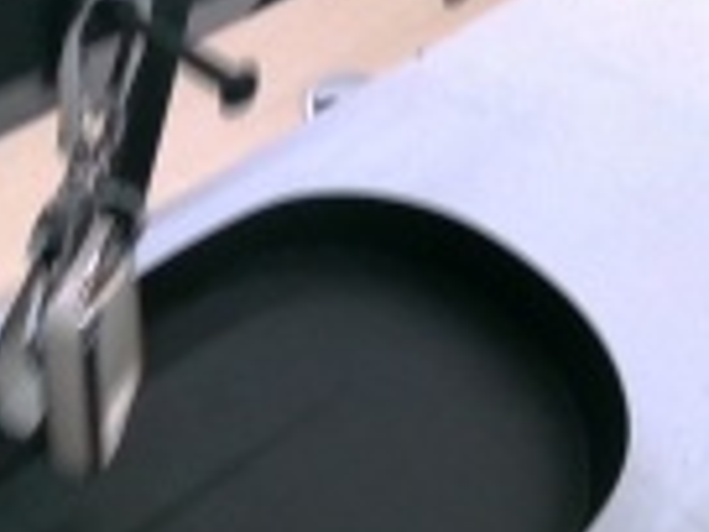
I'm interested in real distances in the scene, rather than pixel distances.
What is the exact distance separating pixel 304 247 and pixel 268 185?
0.162 ft

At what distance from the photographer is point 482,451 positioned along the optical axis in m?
0.39

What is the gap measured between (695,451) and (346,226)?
0.482 feet

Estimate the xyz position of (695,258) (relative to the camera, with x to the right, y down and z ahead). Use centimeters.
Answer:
(14.2, -0.4, 50.9)

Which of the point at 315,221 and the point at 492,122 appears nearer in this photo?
the point at 315,221

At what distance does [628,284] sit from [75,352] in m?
0.29

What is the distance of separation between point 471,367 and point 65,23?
24.5 cm

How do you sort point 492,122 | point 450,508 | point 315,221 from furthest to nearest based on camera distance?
point 492,122 > point 315,221 > point 450,508

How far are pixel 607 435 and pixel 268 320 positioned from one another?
0.12m

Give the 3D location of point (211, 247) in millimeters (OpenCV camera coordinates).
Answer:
(-51, -6, 396)

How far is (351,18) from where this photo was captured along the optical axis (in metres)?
0.59

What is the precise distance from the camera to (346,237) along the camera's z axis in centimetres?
43.4

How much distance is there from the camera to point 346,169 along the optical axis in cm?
49.2

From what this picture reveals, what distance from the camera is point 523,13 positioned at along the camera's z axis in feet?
1.97

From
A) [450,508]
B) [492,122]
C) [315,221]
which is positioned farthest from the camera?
[492,122]

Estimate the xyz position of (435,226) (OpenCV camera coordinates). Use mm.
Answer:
(28, -15, 428)

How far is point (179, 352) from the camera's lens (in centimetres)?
38.7

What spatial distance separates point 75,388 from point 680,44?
0.44 m

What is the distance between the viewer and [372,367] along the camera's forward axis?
0.41 m

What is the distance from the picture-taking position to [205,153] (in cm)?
48.3

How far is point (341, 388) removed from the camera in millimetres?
395
